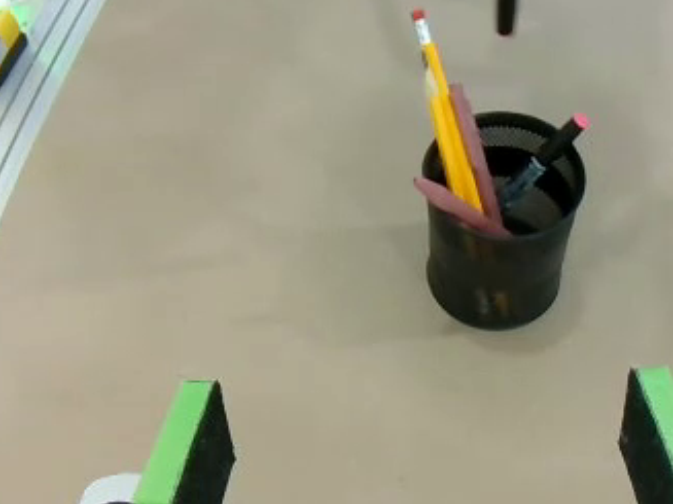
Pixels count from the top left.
What's the length of the vector from the point at (639, 177) to the flat reddish-pink stick at (474, 151) in cm? 18
What's the length of the vector from the point at (641, 293) to the point at (643, 128) in cm? 14
What's the length of the vector from the point at (213, 169) to the point at (571, 79) in cm? 27
What's the length of the vector from the point at (532, 171) to the point at (437, 447) in cm? 16
Which is farther out, the point at (639, 177) or the flat reddish-pink stick at (474, 151)? point at (639, 177)
Which one's further back, the point at (532, 171) or the point at (643, 128)? point at (643, 128)
Camera-to-point at (571, 79) range in cm? 53
